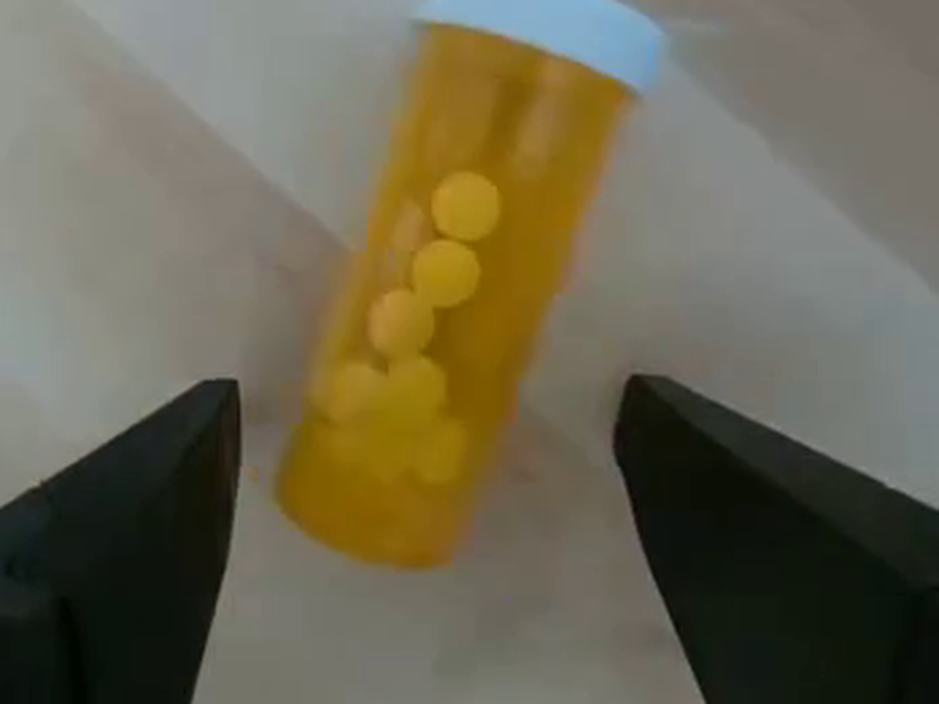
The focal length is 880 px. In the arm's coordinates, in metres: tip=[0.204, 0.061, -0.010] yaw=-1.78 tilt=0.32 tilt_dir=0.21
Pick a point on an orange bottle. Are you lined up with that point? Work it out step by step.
Orange bottle: pixel (460, 289)
Where the gripper would land: (442, 413)
Error right in the image ≈ 0.002 m
Error up in the image ≈ 0.018 m
Image right, in the arm's axes = (cos(yaw), sin(yaw)) = (cos(-1.78), sin(-1.78)) = (-0.208, -0.978)
Image up, in the arm's axes = (-sin(yaw), cos(yaw)) = (0.978, -0.208)
Move = error right × image right + error up × image up = 0.002 × (-0.208, -0.978) + 0.018 × (0.978, -0.208) = (0.017, -0.006) m
Goal = tip + move = (0.204, 0.061) + (0.017, -0.006) = (0.221, 0.055) m
Length of the move = √(0.017² + (-0.006)²) = 0.018 m
Lined up (within 0.02 m)? 0.018 < 0.02, so yes
